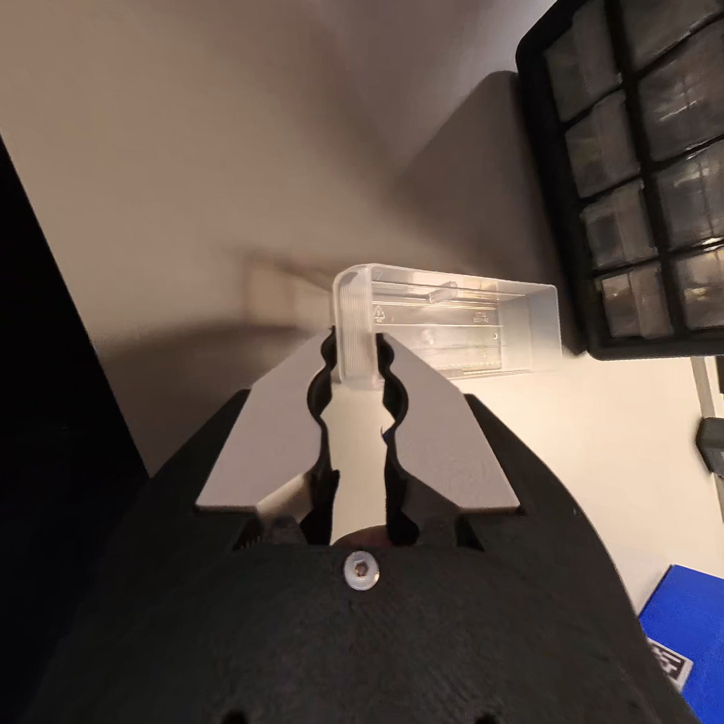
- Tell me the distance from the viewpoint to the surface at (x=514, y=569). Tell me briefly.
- Estimated at 2.1 inches.
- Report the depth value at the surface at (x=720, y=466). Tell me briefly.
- 15.4 inches.
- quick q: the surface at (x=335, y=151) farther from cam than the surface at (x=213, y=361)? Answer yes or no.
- yes
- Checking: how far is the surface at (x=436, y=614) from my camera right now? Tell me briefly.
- 1.8 inches.
